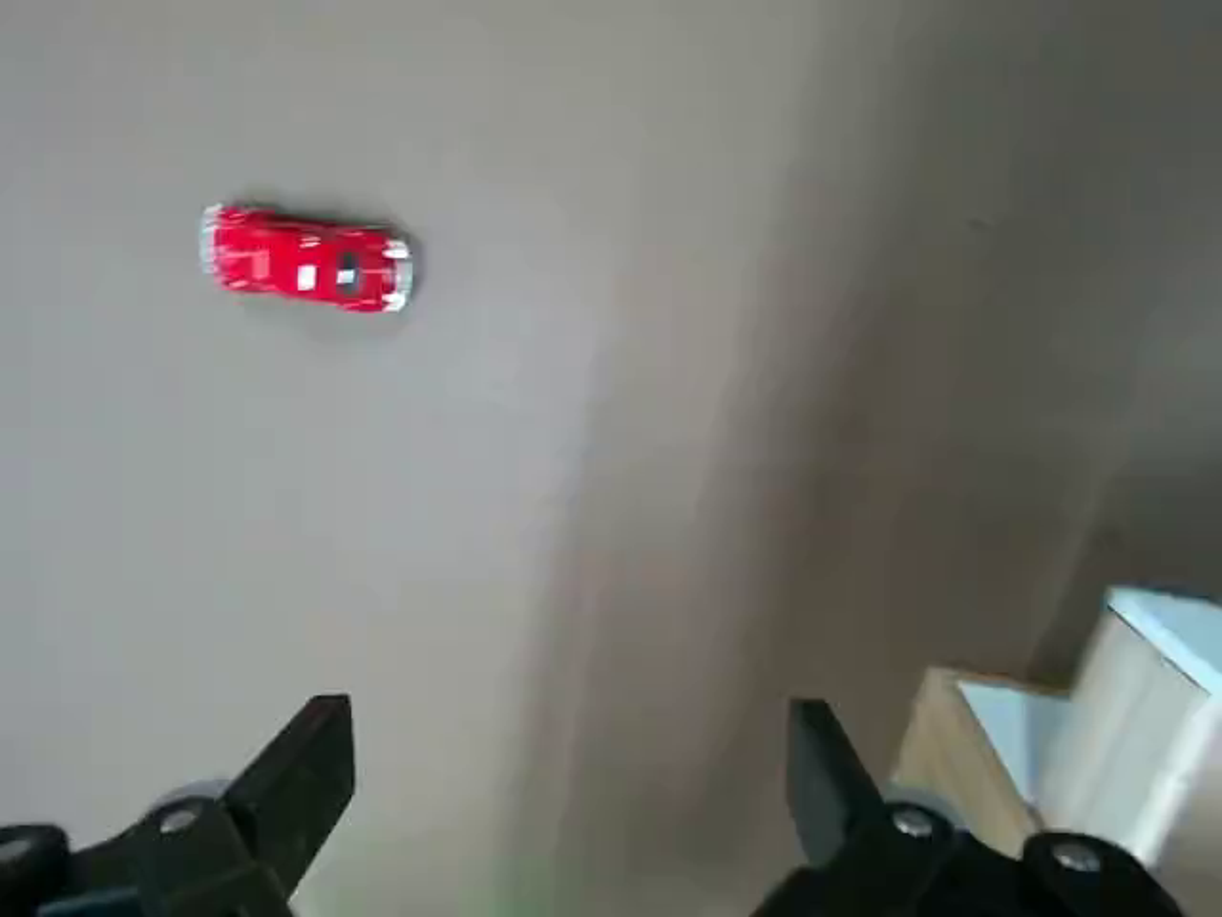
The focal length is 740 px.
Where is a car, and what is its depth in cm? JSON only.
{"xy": [306, 258], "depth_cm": 39.1}
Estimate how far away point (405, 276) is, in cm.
41.0
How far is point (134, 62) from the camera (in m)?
0.397
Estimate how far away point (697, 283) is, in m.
0.405
